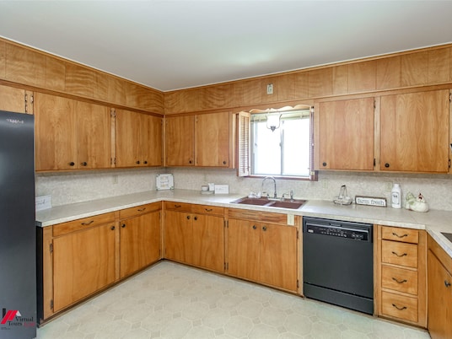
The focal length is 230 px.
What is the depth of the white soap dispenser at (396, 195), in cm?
250.0
